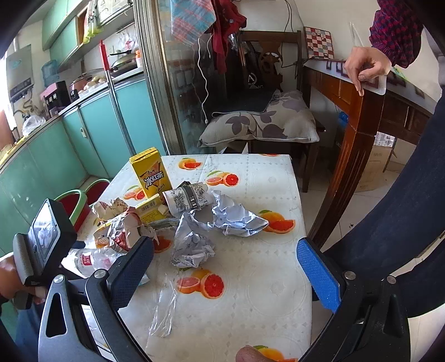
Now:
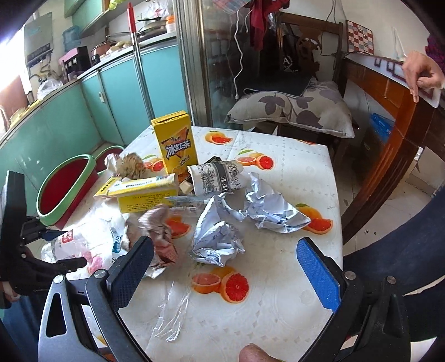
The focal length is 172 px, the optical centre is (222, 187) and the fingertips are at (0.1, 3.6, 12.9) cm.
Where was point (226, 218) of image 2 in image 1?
[197, 230]
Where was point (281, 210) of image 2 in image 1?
[241, 217]
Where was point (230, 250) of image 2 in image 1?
[202, 254]
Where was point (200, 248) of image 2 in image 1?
[178, 256]
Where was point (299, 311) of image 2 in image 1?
[270, 300]
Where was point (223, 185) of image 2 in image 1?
[192, 203]
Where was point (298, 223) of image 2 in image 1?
[257, 226]
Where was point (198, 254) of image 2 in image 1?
[177, 260]
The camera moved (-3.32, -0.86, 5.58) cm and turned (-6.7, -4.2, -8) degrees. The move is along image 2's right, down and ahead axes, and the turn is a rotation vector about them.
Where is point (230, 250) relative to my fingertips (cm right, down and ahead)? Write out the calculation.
Match in image 1: (202, 254)
Lens distortion: too large to triangulate
Depth ≈ 19.3 cm
Right of the camera ≈ 1.0 cm
Down from the camera ≈ 7.4 cm
From the fingertips = (right, down, depth) - fingertips = (1.0, 7.4, 19.3) - (0.1, 3.6, 12.9) = (0.9, 3.8, 6.4) cm
Between the fingers? no
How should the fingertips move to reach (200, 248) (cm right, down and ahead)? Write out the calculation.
Match in image 1: (178, 256)
Lens distortion: too large to triangulate
Depth ≈ 20.1 cm
Right of the camera ≈ -2.8 cm
Down from the camera ≈ 7.5 cm
From the fingertips = (right, down, depth) - fingertips = (-2.8, 7.5, 20.1) - (0.1, 3.6, 12.9) = (-2.9, 3.9, 7.2) cm
Between the fingers? no
